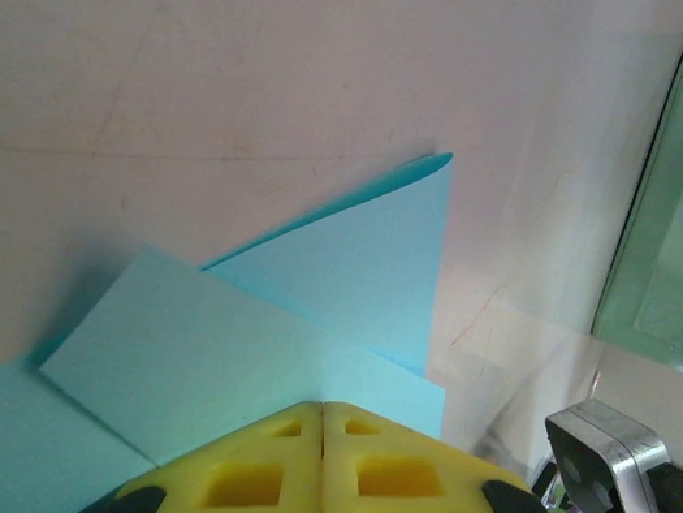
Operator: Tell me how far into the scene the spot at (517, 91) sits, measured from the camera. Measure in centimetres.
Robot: Looks like 13.3 cm.
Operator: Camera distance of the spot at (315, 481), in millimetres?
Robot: Somewhere near 66 mm.
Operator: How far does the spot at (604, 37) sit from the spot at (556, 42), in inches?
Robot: Just about 2.2 in.
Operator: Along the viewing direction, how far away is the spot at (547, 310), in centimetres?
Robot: The camera is 25.6 cm from the spot at (547, 310).
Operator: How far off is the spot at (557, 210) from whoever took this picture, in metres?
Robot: Approximately 0.209 m.
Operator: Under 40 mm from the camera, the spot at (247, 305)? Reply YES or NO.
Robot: NO.
